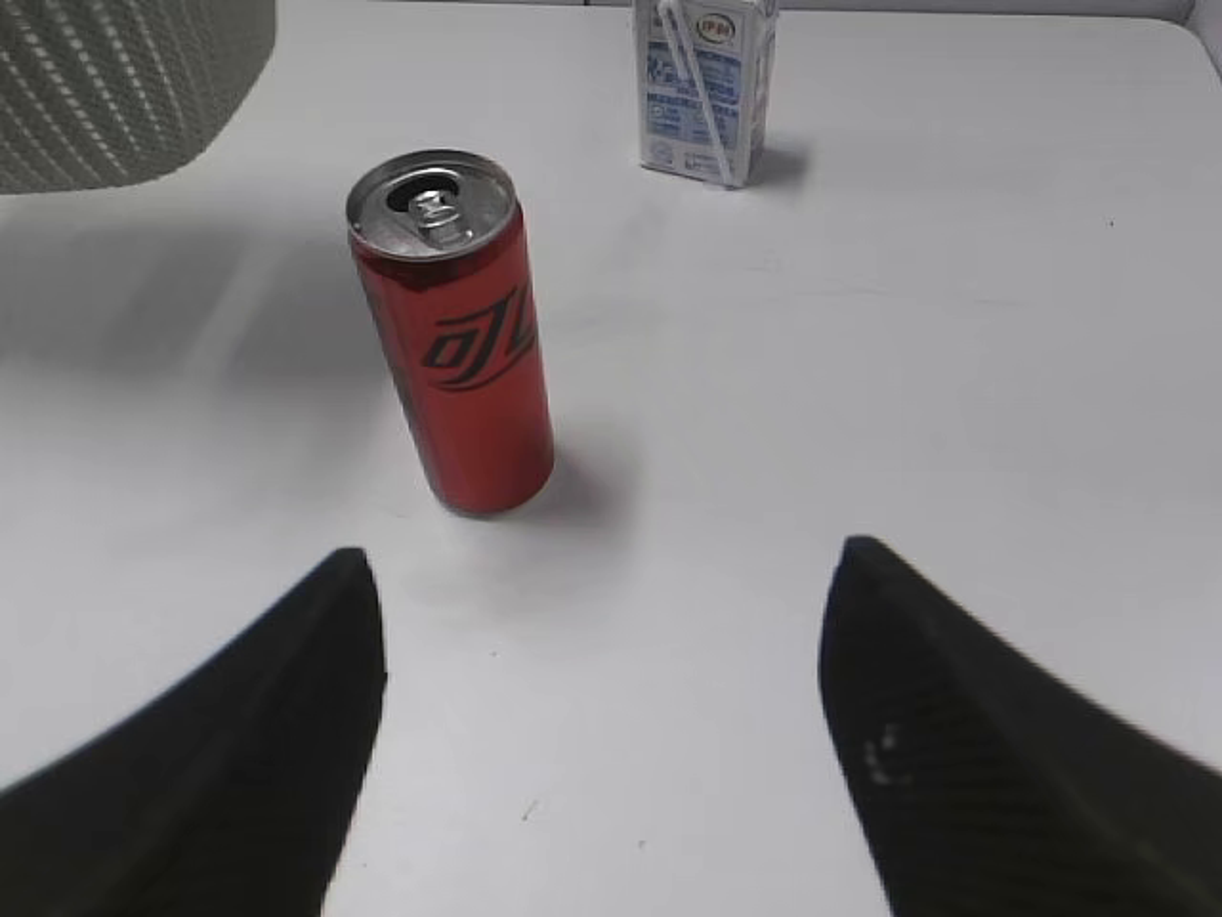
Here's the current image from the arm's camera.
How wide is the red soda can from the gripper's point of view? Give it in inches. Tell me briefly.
I'd say 2.1 inches.

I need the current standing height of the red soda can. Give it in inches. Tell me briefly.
It stands 5.6 inches high.

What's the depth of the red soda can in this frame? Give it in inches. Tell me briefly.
The red soda can sits about 11.1 inches away.

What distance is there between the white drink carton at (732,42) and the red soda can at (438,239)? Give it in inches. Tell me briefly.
Approximately 9.3 inches.

